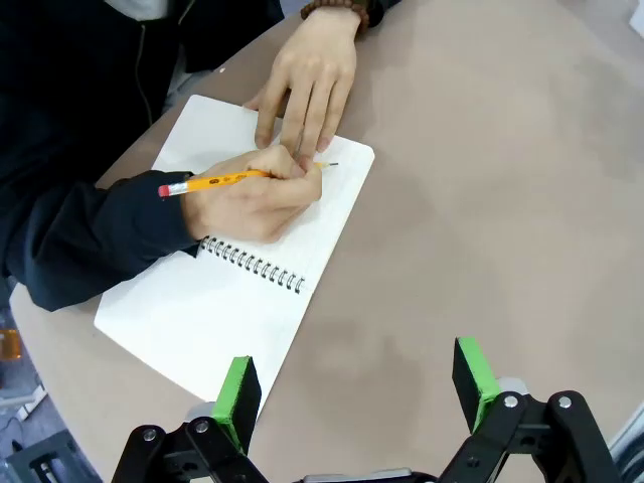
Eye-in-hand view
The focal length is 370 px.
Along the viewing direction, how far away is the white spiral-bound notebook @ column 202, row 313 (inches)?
12.8 inches.

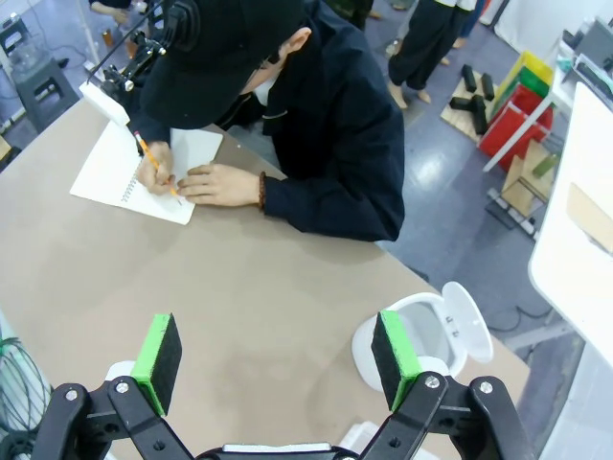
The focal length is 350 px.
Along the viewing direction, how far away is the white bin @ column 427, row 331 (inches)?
20.6 inches.

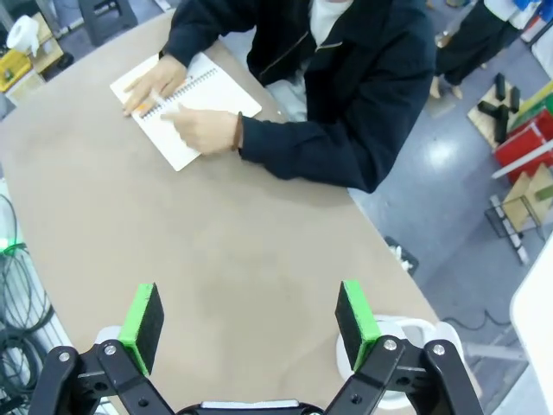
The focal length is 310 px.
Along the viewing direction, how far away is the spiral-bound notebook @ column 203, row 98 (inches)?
23.5 inches.

